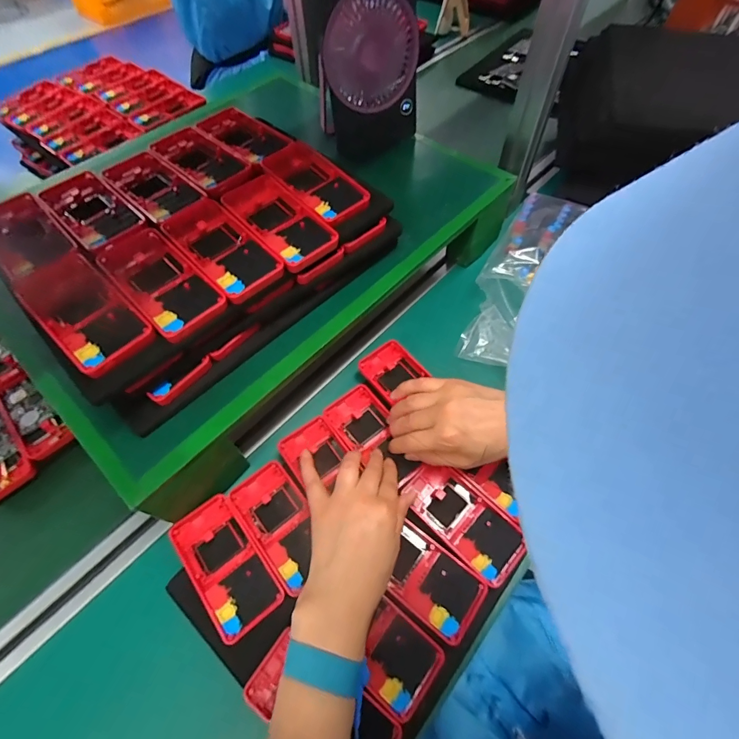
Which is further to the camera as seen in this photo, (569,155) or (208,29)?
(208,29)

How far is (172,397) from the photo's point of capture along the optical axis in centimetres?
36.0

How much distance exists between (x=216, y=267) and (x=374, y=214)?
0.176 m

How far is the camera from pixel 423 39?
40.52 inches

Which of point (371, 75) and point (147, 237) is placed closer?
point (147, 237)

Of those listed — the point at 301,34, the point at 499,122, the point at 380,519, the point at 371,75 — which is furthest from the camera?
the point at 499,122

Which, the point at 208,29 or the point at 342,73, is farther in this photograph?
the point at 208,29

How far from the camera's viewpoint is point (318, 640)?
28.8 cm

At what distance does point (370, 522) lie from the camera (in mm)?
339

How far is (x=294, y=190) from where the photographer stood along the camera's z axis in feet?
1.390

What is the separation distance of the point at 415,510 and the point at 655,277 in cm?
36.7

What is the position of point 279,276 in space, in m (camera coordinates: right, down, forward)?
(-0.085, -0.087, 0.374)

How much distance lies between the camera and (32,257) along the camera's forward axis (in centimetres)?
39.7

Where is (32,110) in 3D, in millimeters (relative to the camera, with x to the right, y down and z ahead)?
(-619, -477, 730)

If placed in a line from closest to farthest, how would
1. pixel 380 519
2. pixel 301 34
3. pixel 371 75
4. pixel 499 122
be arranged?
pixel 380 519 → pixel 371 75 → pixel 301 34 → pixel 499 122

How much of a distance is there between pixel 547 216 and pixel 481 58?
0.700 meters

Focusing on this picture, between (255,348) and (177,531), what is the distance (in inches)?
7.76

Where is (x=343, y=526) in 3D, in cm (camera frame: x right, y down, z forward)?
(-2.2, 13.3, 33.7)

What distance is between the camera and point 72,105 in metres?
0.722

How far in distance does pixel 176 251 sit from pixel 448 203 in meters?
0.343

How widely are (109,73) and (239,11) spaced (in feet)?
1.534

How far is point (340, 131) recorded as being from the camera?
1.886ft

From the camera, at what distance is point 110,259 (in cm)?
38.4
